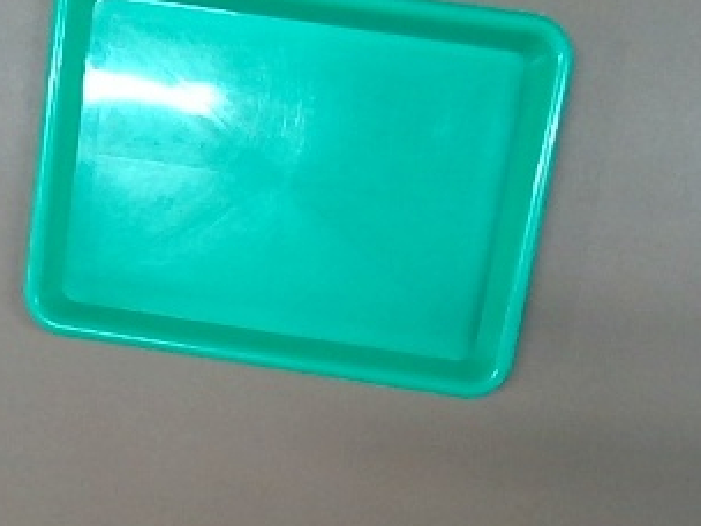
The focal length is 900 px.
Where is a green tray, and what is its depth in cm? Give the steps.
Position in the image: (298, 171)
Endpoints: (41, 140), (541, 211)
Size in pixels = √((541 - 41)² + (211 - 140)²) = 505 px
Physical size ≈ 33.6 cm
Distance = focal length × physical size / size in pixels = 900 × 33.6 / 505 = 59.9 cm
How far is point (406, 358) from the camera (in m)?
0.627
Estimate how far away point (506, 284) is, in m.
0.602
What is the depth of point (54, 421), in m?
0.658
